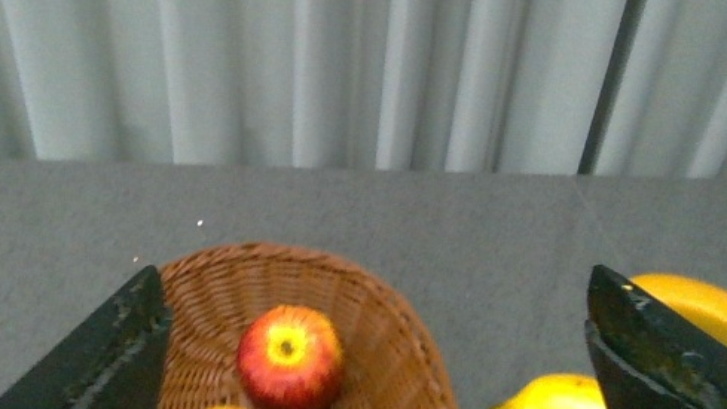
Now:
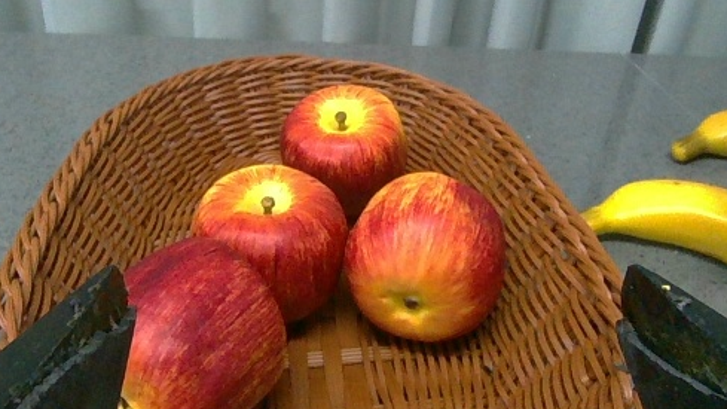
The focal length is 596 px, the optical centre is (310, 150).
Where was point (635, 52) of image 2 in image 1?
[581, 173]
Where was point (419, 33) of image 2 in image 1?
[383, 153]
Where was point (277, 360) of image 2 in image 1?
out of view
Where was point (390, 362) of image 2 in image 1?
out of view
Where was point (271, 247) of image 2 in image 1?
out of view
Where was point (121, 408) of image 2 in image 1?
out of view
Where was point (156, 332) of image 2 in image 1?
out of view
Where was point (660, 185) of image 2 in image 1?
[567, 379]
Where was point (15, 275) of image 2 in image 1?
out of view
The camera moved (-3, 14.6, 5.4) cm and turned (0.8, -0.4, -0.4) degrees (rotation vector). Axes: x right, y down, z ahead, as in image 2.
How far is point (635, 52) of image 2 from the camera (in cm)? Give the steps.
Same point in image 1: (581, 173)
Lens distortion: small
Without the rotation = (581, 173) rotated by (-0.8, 0.4, 0.4) degrees = (586, 183)
Shift in y = 183 - 52 = 131 px
Pixels from centre = 183 - 150 = 33 px
Depth = (focal length × move down - pixels from centre × move ahead) / shift = (596 × 14.6 - 33 × 5.4) / 131 = (8701.6 - 178.2) / 131 = 8523.4 / 131 = 65.1 cm
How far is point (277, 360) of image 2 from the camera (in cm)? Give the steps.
Same point in image 1: out of view, so can't triangulate
Depth by eye ≈ 21.5 cm
